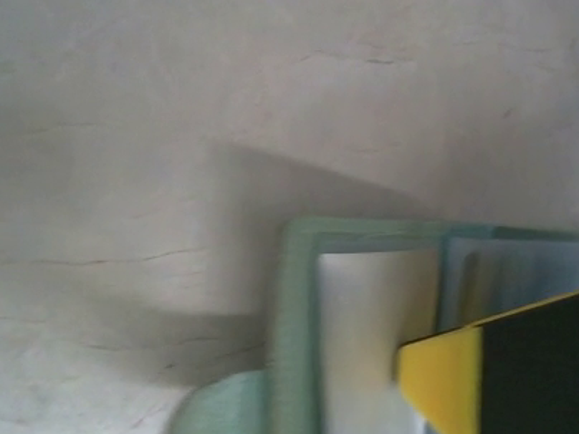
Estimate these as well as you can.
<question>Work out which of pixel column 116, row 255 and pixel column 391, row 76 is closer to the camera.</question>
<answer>Pixel column 116, row 255</answer>
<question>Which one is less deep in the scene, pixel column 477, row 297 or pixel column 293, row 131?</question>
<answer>Pixel column 293, row 131</answer>
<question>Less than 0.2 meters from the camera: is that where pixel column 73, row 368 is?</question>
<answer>Yes</answer>
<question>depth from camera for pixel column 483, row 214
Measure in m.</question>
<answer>0.202 meters</answer>
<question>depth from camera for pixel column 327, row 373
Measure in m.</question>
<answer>0.170 meters</answer>
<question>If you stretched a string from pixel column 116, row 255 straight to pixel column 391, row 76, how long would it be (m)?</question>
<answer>0.099 meters</answer>
